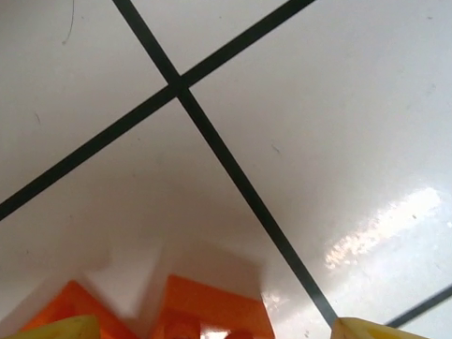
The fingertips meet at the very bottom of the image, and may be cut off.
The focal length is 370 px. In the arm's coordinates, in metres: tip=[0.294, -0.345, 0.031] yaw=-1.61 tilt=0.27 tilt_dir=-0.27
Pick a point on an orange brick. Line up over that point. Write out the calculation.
Orange brick: at (212, 337)
Where the gripper would land: (215, 333)
Error right in the picture ≈ 0.000 m
Error up in the picture ≈ -0.001 m
Picture right, in the arm's axes = (cos(yaw), sin(yaw)) = (cos(-1.61), sin(-1.61)) = (-0.039, -0.999)
Picture up, in the arm's axes = (-sin(yaw), cos(yaw)) = (0.999, -0.039)
Move = error right × picture right + error up × picture up = 0.000 × (-0.039, -0.999) + (-0.001) × (0.999, -0.039) = (-0.001, 0.000) m
New position = tip + move = (0.294, -0.345) + (-0.001, 0.000) = (0.293, -0.345) m
Length of the move = √((-0.001)² + 0.000²) = 0.001 m
Lined up before moving (within 0.02 m)? 0.001 < 0.02, so yes
